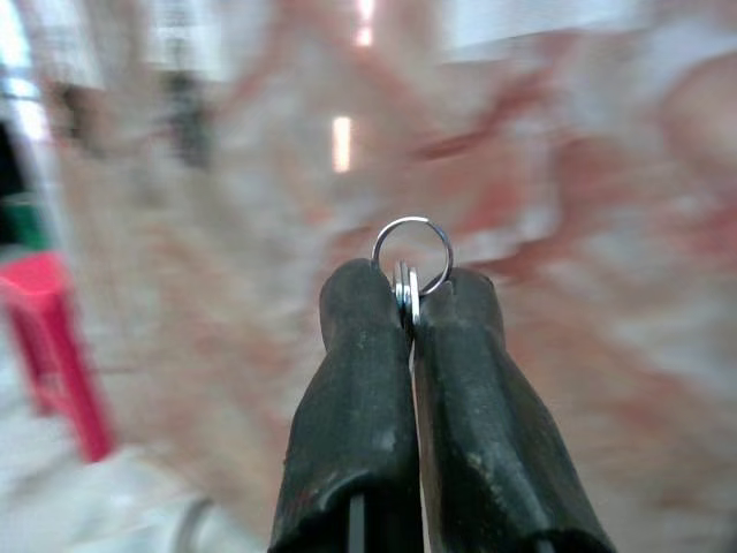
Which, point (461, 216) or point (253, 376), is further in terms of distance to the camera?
point (253, 376)

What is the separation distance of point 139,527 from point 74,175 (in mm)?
704

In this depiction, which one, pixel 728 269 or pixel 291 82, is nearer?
pixel 728 269

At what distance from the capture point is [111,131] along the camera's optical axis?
47.7 centimetres

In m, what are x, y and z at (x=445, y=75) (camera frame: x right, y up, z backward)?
(0.044, 0.118, -0.268)

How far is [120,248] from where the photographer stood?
55.0cm

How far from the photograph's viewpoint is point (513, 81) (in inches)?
9.79

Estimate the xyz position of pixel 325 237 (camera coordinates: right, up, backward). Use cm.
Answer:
(-3.5, 3.1, -36.0)

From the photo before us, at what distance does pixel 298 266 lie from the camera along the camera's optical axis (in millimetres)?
387

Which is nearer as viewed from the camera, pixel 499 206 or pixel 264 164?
pixel 499 206

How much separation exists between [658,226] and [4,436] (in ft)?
4.694

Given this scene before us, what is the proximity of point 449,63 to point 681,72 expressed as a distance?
0.115 m

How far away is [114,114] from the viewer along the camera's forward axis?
18.22 inches

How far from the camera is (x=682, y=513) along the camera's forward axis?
0.921 ft

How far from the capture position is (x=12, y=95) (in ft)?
1.889

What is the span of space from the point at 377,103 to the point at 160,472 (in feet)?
2.251

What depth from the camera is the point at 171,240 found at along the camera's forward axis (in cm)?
48.2

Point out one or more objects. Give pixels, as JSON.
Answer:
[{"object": "silver key ring", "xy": [410, 255]}]
